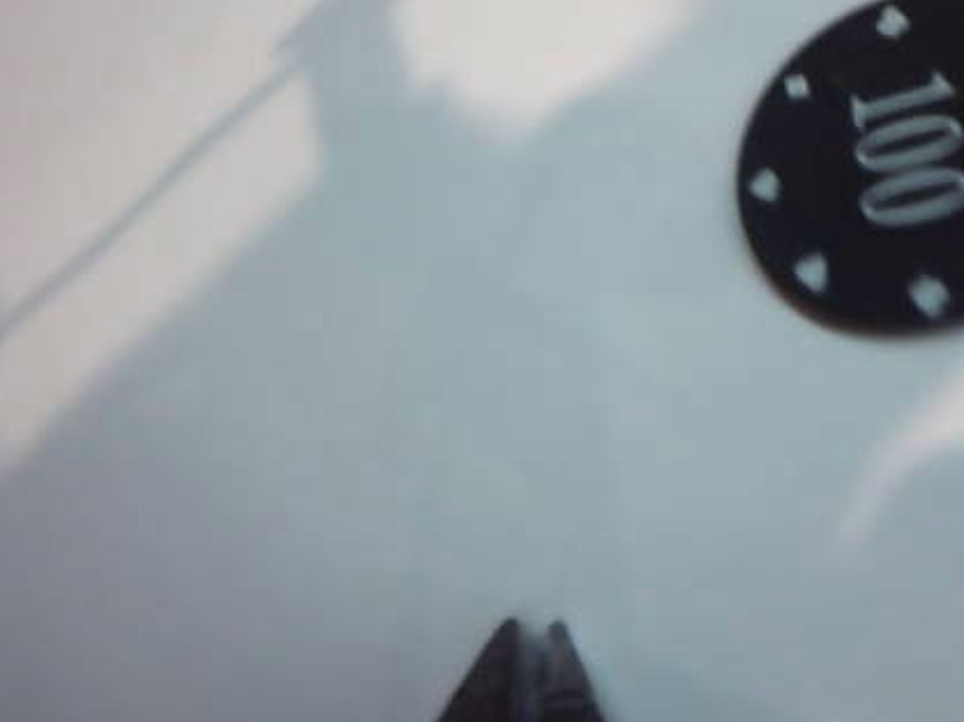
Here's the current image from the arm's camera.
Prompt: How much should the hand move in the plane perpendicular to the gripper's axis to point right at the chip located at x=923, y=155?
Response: I'd say 1.5 inches right and 1.2 inches up.

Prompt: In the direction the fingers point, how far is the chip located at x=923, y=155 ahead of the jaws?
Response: I'd say 1.4 inches.

